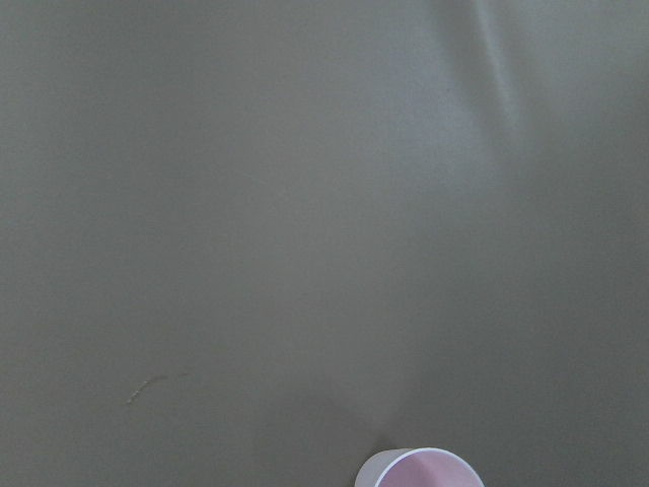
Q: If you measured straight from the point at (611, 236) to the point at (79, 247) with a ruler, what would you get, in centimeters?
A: 47.5
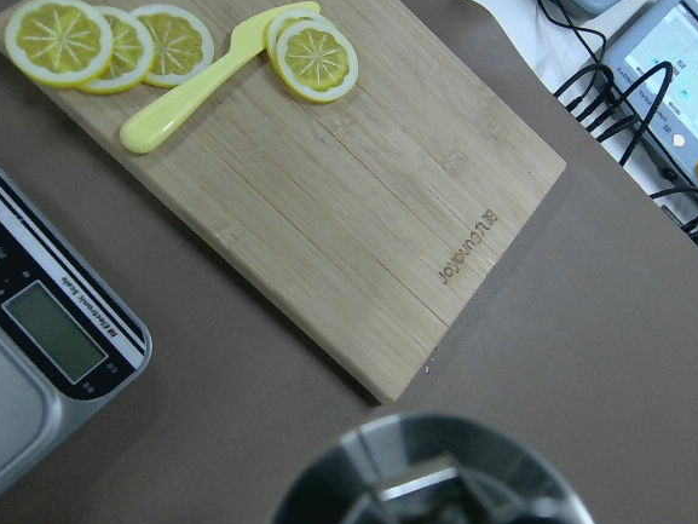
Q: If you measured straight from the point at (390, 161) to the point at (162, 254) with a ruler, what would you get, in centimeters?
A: 16.2
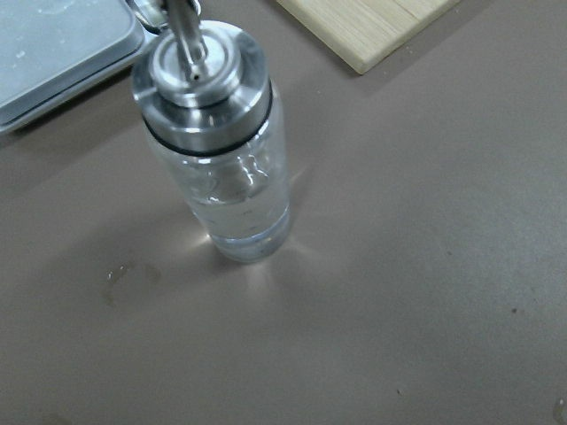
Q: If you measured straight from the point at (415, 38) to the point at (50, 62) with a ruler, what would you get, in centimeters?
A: 29.8
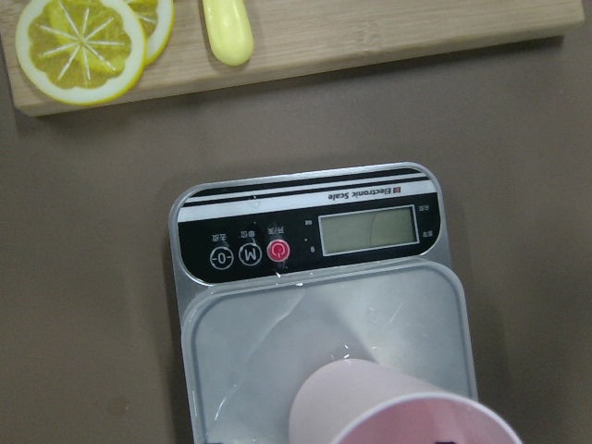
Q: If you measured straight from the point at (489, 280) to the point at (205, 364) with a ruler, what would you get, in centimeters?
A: 17.7
